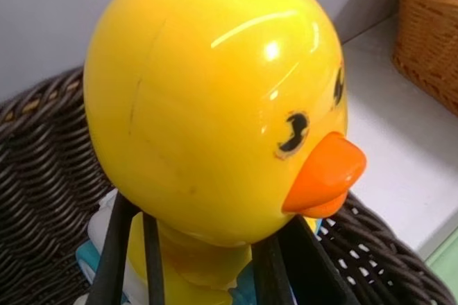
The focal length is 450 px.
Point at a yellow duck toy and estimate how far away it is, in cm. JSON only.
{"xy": [214, 74], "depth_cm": 9.0}
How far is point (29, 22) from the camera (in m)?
0.173
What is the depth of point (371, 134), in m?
0.350
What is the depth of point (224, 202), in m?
0.101
